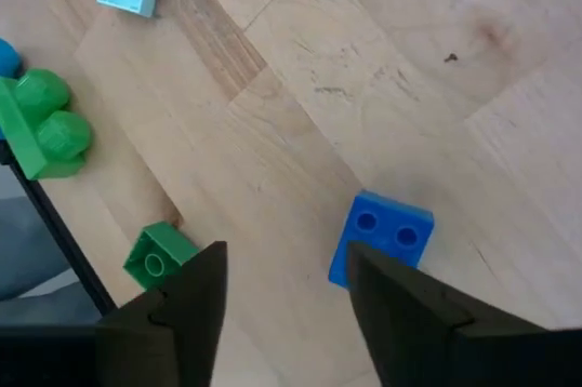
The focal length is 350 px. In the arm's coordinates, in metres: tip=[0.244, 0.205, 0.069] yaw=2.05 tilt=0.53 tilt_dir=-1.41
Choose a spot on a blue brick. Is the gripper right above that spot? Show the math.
Blue brick: at (386, 224)
Going straight down, the gripper lands at: (342, 209)
Error right in the picture ~ 0.022 m
Error up in the picture ~ 0.000 m
Picture right, in the arm's axes = (cos(yaw), sin(yaw)) = (cos(2.05), sin(2.05)) = (-0.461, 0.887)
Picture up, in the arm's axes = (-sin(yaw), cos(yaw)) = (-0.887, -0.461)
Move = error right * picture right + error up * picture up = 0.022 * (-0.461, 0.887) + 0.000 * (-0.887, -0.461) = (-0.010, 0.020) m
Goal = tip + move = (0.244, 0.205) + (-0.010, 0.020) = (0.234, 0.225) m
Length of the move = sqrt((-0.010)**2 + 0.020**2) = 0.022 m
Lined up (within 0.02 m)? 0.022 >= 0.02, so no
